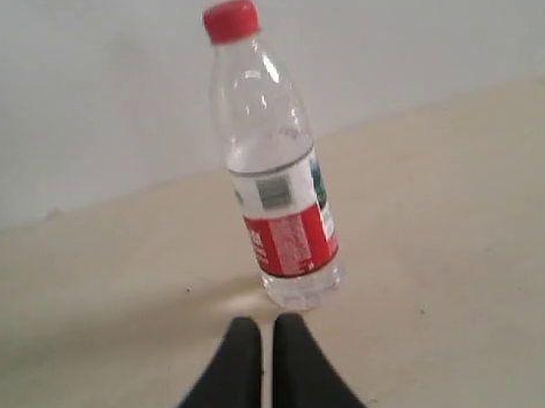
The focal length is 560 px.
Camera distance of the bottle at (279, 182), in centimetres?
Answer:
36.7 centimetres
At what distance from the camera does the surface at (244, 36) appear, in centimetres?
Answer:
33.4 centimetres
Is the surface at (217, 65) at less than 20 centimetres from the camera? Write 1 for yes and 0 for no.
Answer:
0
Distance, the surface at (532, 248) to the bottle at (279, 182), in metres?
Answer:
0.205 metres
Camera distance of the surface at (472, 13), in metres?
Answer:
0.632 metres
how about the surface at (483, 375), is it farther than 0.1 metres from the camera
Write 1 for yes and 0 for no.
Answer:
1
